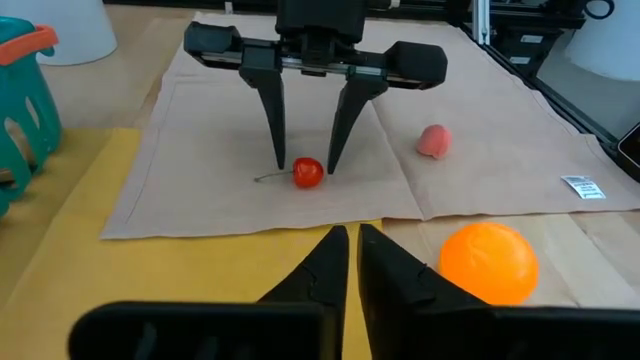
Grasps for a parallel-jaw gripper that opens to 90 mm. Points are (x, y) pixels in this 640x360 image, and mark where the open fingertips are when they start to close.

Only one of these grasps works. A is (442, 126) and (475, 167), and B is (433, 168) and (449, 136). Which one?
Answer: B

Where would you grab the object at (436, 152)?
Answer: [[419, 128], [450, 169]]

